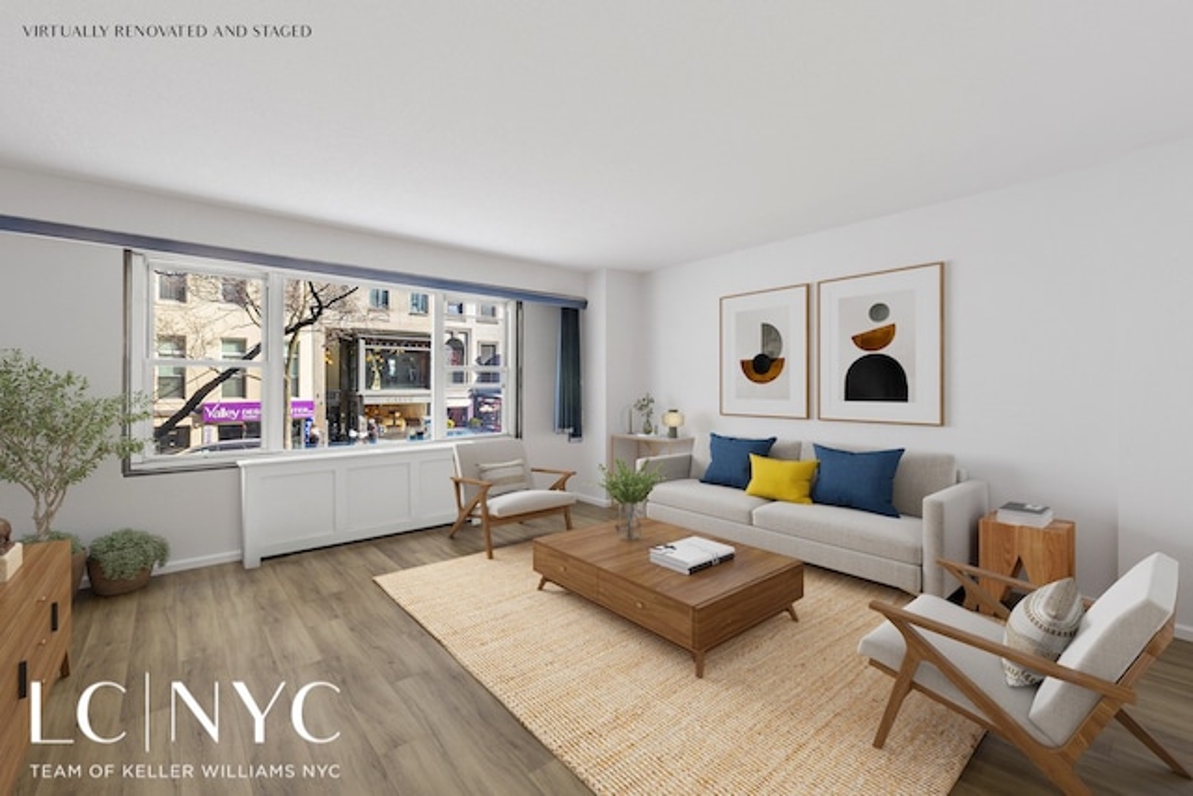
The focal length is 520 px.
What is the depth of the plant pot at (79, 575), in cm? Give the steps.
Endpoints: (78, 550), (76, 595)
Real size ~ 27.5 cm
Apparent size = sqrt((78 - 76)**2 + (595 - 550)**2) = 45 px
Distance from the camera = focal length * real size / apparent size = 520 * 27.5 / 45 = 317.8 cm
